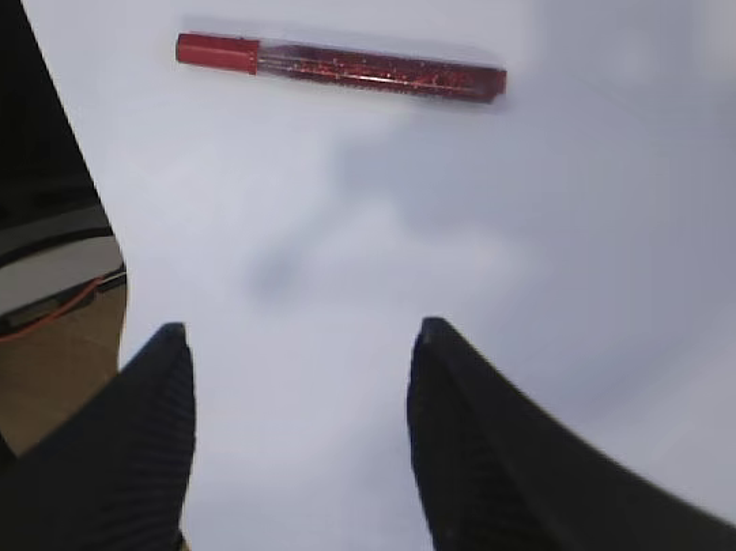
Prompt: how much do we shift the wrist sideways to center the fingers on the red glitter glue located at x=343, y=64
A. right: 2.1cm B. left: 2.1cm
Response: A. right: 2.1cm

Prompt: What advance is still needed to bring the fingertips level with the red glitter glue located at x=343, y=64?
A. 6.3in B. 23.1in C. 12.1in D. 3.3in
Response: A. 6.3in

